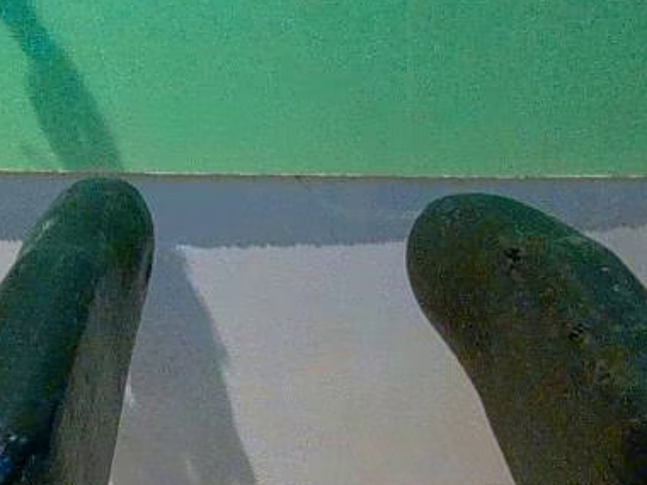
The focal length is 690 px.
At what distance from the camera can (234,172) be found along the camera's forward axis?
0.872 feet

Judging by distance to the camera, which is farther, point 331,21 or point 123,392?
point 331,21

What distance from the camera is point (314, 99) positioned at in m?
0.242

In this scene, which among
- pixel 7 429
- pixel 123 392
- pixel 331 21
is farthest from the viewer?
pixel 331 21

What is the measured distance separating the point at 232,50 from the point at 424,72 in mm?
66

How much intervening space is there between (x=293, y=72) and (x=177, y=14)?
0.044 m

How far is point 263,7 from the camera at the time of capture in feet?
0.724

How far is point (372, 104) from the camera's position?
0.241 m

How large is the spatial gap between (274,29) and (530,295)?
0.564 feet

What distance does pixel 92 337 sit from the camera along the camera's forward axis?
68 millimetres

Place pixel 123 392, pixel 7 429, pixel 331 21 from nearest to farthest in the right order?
pixel 7 429 → pixel 123 392 → pixel 331 21

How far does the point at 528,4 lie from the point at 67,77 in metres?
0.162

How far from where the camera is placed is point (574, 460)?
73mm

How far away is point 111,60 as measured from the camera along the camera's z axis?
0.238m

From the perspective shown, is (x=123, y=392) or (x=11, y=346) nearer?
(x=11, y=346)

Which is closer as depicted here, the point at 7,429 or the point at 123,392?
the point at 7,429

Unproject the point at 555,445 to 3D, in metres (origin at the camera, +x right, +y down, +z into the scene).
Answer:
(0.023, 0.020, 0.076)

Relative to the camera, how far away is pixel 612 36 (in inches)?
8.71

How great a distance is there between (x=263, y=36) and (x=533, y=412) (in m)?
0.177

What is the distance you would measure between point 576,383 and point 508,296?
1.3 cm

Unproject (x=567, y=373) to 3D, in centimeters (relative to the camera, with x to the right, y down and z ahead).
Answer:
(2.3, 1.2, 7.2)

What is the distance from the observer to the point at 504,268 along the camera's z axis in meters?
0.082

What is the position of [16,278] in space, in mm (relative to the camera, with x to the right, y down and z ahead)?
(-31, 4, 67)
